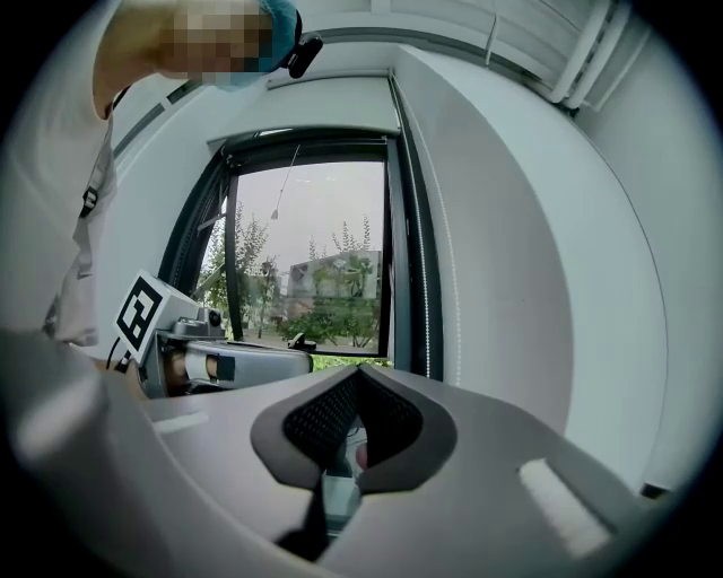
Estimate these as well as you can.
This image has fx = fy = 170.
**Please give distance of the surface at <504, 244> from the surface at <395, 164>. Measure in inches. Digits only.**
16.8

**Find the depth of the surface at <236, 231>. Measure in inches. Digits only.**
22.8

**Using depth, how far is the surface at <356, 208> from the surface at <320, 254>? Measure in inches. Digits only.**
8.4

**The surface at <504, 244> or the surface at <445, 193>, farther from camera?**
surface at <445, 193>

**From the camera, how far is the surface at <395, 164>? Measure in inches. Digits only.**
16.9

**How far does the surface at <320, 254> lie from the point of view of this shot? Measure in inches. Digits only.**
23.8

**How far off is the surface at <384, 309> from whoever took this picture? Measure in inches. Digits only.**
24.0

**Find the depth of the surface at <356, 208>. Measure in inches. Digits only.**
23.0

